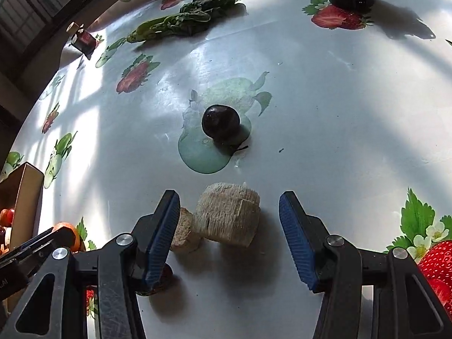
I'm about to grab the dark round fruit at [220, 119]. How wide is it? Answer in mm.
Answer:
My estimate is 27 millimetres.
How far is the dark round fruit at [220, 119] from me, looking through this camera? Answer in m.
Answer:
Its depth is about 0.158 metres.
